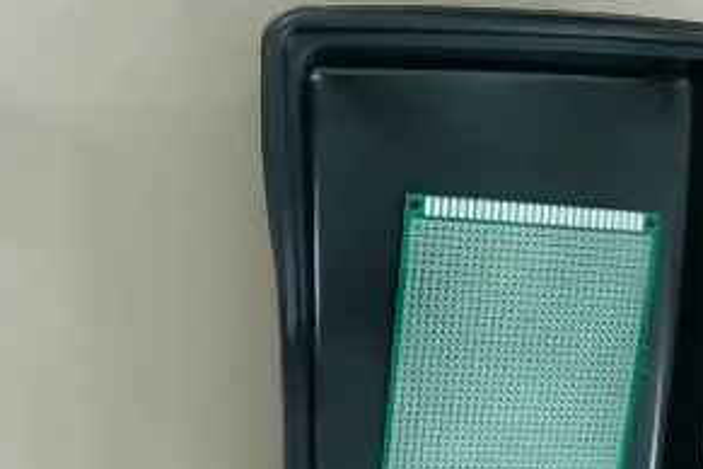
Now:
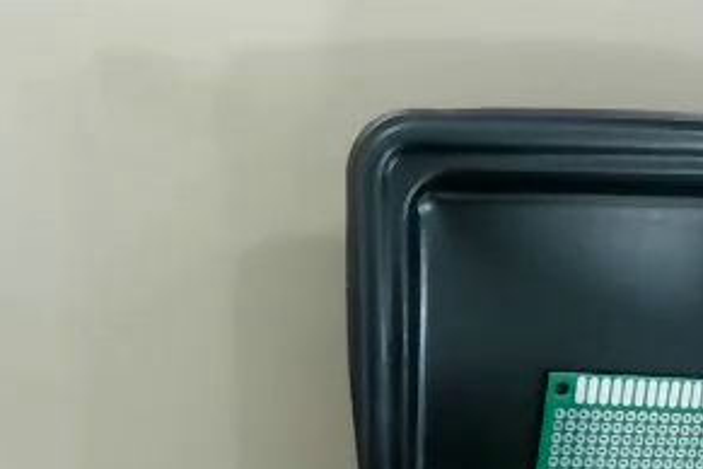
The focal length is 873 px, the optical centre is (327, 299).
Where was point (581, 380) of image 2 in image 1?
[428, 198]
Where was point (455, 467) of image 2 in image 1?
[342, 262]
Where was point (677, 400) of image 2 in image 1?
[507, 216]
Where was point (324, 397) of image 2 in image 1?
[250, 211]
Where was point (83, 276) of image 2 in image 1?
[82, 128]
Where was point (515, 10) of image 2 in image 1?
out of view
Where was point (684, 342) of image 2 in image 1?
[506, 174]
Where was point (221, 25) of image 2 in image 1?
out of view
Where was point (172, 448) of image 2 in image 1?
[142, 250]
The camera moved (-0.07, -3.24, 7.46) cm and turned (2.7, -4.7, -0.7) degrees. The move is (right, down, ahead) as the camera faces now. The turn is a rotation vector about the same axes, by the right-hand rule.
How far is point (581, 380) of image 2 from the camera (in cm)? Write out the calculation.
Match in image 1: (428, 198)
Lens distortion: too large to triangulate
Depth ≈ 16.9 cm
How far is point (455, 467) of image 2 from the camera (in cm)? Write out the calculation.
Match in image 1: (342, 262)
Lens distortion: small
Corrected for the turn = (342, 262) rotated by (-2.7, 4.7, 0.7) degrees = (414, 304)
Disparity in y = 304 - 467 = -163 px
Pixels from centre = 304 - 299 = 5 px
Depth = (focal length * move down - pixels from centre * move ahead) / disparity = (873 * (-3.24) - 5 * 7.46) / (-163) = (-2828.52 - 37.3) / (-163) = -2865.82 / (-163) = 17.6 cm
